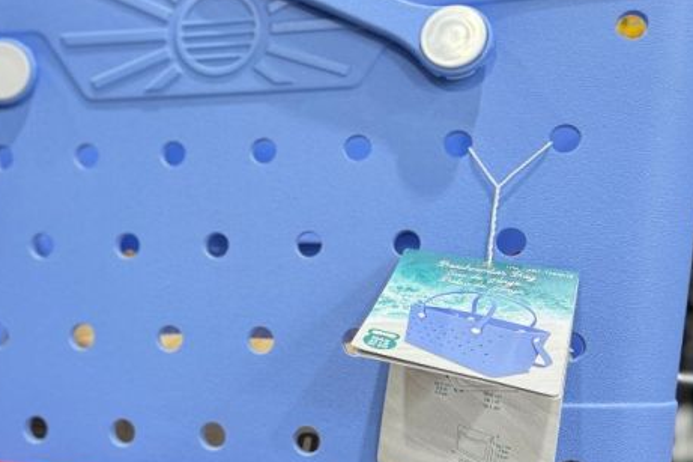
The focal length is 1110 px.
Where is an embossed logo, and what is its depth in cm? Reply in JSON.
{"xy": [209, 44], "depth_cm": 53.0}
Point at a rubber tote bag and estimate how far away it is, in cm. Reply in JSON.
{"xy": [262, 241], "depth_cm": 53.8}
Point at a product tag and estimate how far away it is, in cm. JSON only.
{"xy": [472, 370], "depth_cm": 44.7}
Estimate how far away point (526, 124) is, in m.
0.49
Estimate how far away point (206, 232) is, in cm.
54.8
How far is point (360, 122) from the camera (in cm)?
51.6
